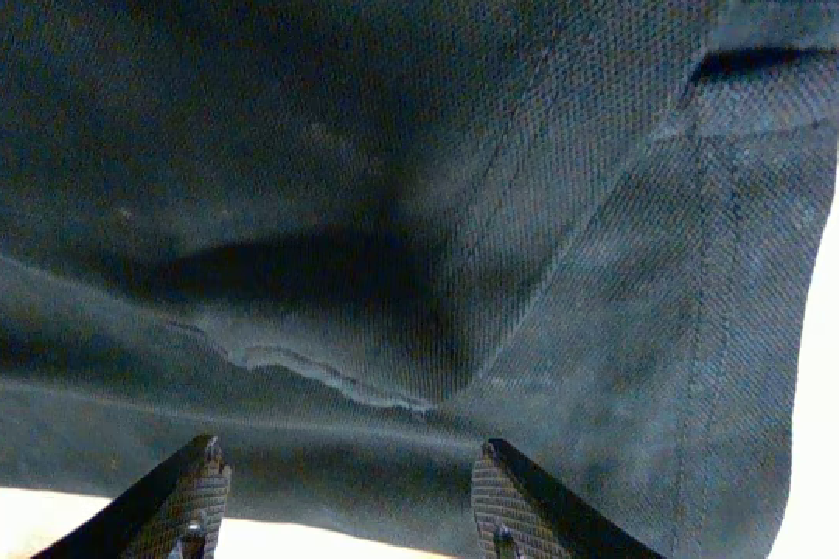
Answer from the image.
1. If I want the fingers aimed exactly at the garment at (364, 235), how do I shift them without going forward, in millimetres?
right: 3 mm, up: 35 mm
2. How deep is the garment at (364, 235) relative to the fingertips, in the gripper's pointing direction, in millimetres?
approx. 29 mm
